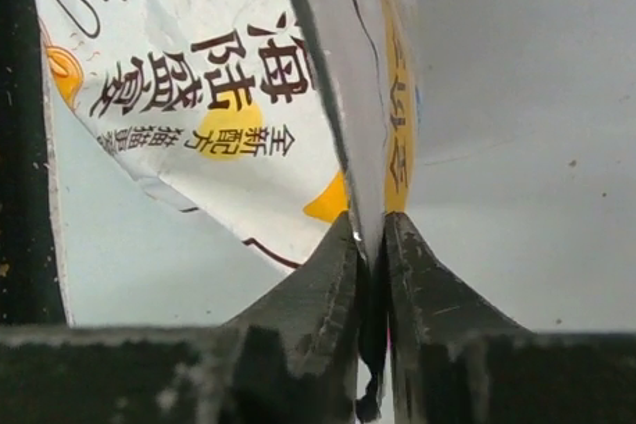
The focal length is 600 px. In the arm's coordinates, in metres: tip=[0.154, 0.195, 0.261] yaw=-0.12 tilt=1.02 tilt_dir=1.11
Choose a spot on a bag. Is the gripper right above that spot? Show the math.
Bag: at (199, 82)
Spot straight below the gripper: (184, 196)
Gap right in the picture ≈ -0.029 m (as if seen from straight overhead; perspective puts the point's pixel right of the landing spot)
Gap up in the picture ≈ 0.042 m
Picture right, in the arm's axes = (cos(yaw), sin(yaw)) = (cos(-0.12), sin(-0.12)) = (0.993, -0.120)
Picture up, in the arm's axes = (-sin(yaw), cos(yaw)) = (0.120, 0.993)
Move = gap right · picture right + gap up · picture up = -0.029 · (0.993, -0.120) + 0.042 · (0.120, 0.993) = (-0.024, 0.045) m
Goal = tip + move = (0.154, 0.195) + (-0.024, 0.045) = (0.130, 0.240) m
Distance to move = √((-0.024)² + 0.045²) = 0.051 m
Lined up (within 0.02 m)? 0.051 ≥ 0.02, so no
